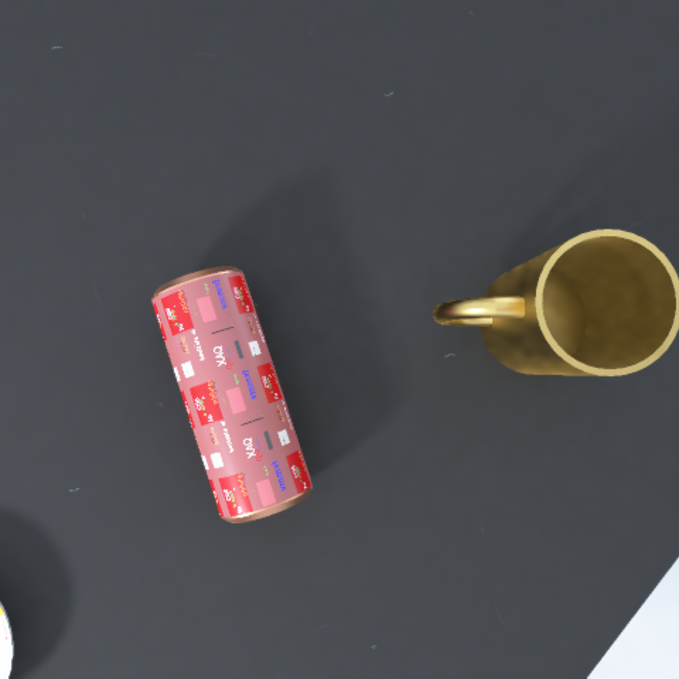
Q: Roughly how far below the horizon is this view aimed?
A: 87 degrees
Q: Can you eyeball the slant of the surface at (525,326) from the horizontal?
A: 90 degrees
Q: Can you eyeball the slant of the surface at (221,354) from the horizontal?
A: 9 degrees
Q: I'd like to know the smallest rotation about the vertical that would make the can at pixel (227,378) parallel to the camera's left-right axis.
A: 72 degrees
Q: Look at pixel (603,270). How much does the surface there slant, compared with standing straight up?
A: 0 degrees
